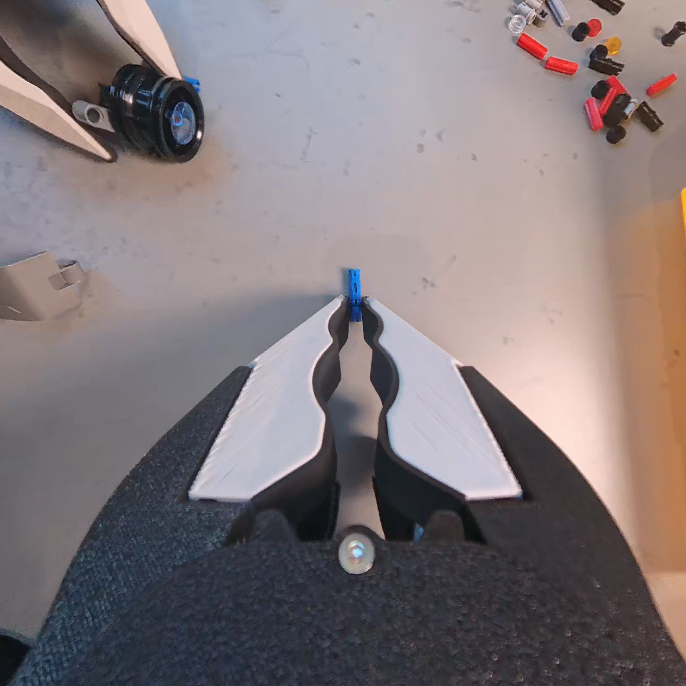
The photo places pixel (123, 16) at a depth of 0.123 m.
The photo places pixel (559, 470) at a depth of 0.066 m.
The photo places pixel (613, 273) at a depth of 0.159 m.
